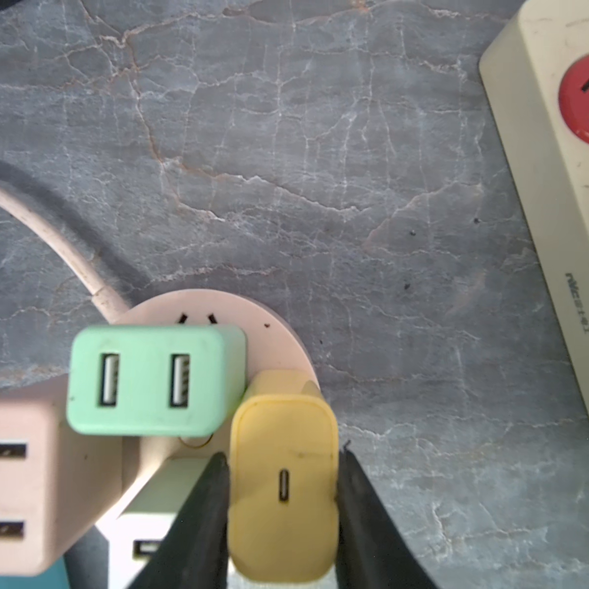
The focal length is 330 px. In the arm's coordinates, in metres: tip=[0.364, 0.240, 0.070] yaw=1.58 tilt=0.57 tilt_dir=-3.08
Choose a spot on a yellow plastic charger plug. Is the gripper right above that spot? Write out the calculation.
Yellow plastic charger plug: pixel (283, 509)
Going straight down, the gripper lands at: (280, 474)
Gap right in the image: about 0.001 m
Gap up in the image: about -0.001 m
Image right, in the arm's axes = (cos(yaw), sin(yaw)) = (cos(1.58), sin(1.58)) = (-0.009, 1.000)
Image up, in the arm's axes = (-sin(yaw), cos(yaw)) = (-1.000, -0.009)
Move = gap right * image right + gap up * image up = 0.001 * (-0.009, 1.000) + (-0.001) * (-1.000, -0.009) = (0.001, 0.001) m
Target = tip + move = (0.364, 0.240) + (0.001, 0.001) = (0.365, 0.241) m
Distance to move = sqrt(0.001^2 + 0.001^2) = 0.001 m
Lined up (within 0.02 m)? 0.001 < 0.02, so yes
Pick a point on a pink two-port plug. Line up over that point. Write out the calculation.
Pink two-port plug: pixel (13, 480)
Going straight down, the gripper lands at: (280, 474)
Gap right in the image: about -0.068 m
Gap up in the image: about 0.004 m
Image right, in the arm's axes = (cos(yaw), sin(yaw)) = (cos(1.58), sin(1.58)) = (-0.009, 1.000)
Image up, in the arm's axes = (-sin(yaw), cos(yaw)) = (-1.000, -0.009)
Move = gap right * image right + gap up * image up = -0.068 * (-0.009, 1.000) + 0.004 * (-1.000, -0.009) = (-0.003, -0.068) m
Target = tip + move = (0.364, 0.240) + (-0.003, -0.068) = (0.361, 0.172) m
Distance to move = sqrt((-0.003)^2 + (-0.068)^2) = 0.068 m
Lined up to begin with (within 0.02 m)? 0.068 >= 0.02, so no
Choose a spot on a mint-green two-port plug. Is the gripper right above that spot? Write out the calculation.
Mint-green two-port plug: pixel (154, 381)
Going straight down, the gripper lands at: (280, 474)
Gap right in the image: about -0.033 m
Gap up in the image: about 0.026 m
Image right, in the arm's axes = (cos(yaw), sin(yaw)) = (cos(1.58), sin(1.58)) = (-0.009, 1.000)
Image up, in the arm's axes = (-sin(yaw), cos(yaw)) = (-1.000, -0.009)
Move = gap right * image right + gap up * image up = -0.033 * (-0.009, 1.000) + 0.026 * (-1.000, -0.009) = (-0.026, -0.033) m
Target = tip + move = (0.364, 0.240) + (-0.026, -0.033) = (0.338, 0.207) m
Distance to move = sqrt((-0.026)^2 + (-0.033)^2) = 0.042 m
Lined up (within 0.02 m)? 0.042 >= 0.02, so no
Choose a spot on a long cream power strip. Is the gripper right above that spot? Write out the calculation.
Long cream power strip: pixel (580, 254)
Going straight down, the gripper lands at: (280, 474)
Gap right in the image: about 0.123 m
Gap up in the image: about 0.068 m
Image right, in the arm's axes = (cos(yaw), sin(yaw)) = (cos(1.58), sin(1.58)) = (-0.009, 1.000)
Image up, in the arm's axes = (-sin(yaw), cos(yaw)) = (-1.000, -0.009)
Move = gap right * image right + gap up * image up = 0.123 * (-0.009, 1.000) + 0.068 * (-1.000, -0.009) = (-0.069, 0.122) m
Target = tip + move = (0.364, 0.240) + (-0.069, 0.122) = (0.295, 0.362) m
Distance to move = sqrt((-0.069)^2 + 0.122^2) = 0.140 m
Lined up (within 0.02 m)? 0.140 >= 0.02, so no
